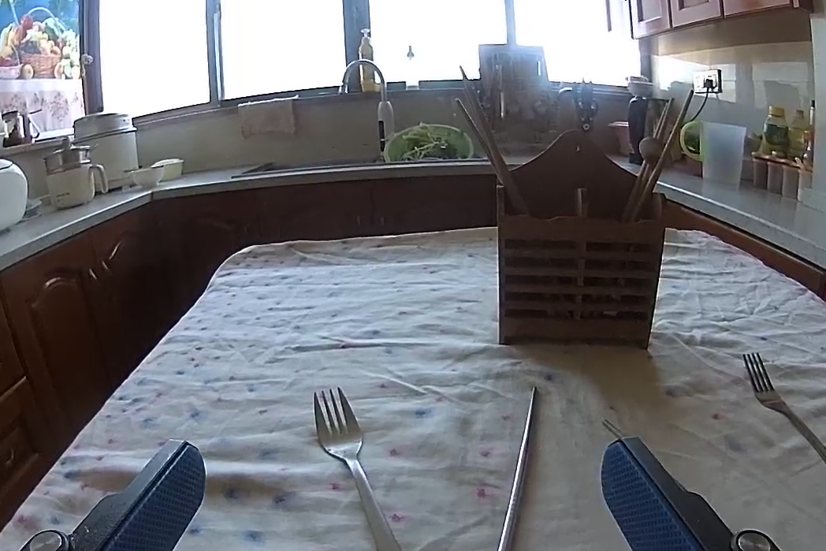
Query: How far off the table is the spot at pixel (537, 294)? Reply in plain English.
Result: It's 4.4 cm up.
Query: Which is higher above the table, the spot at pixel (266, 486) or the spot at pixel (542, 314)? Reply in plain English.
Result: The spot at pixel (542, 314) is higher.
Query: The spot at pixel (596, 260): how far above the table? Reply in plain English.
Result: Its height is 7.6 cm.
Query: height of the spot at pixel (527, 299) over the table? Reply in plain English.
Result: It's 4.0 cm up.
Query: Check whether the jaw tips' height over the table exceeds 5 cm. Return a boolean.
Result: true
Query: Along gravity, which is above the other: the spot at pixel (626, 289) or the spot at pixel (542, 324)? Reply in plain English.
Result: It's the spot at pixel (626, 289).
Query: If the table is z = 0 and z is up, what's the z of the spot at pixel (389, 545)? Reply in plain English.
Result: Its height is 0.0 cm.
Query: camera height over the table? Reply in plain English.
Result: The camera is at 19.6 cm.
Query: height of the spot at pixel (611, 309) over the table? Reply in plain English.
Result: It's 3.3 cm up.
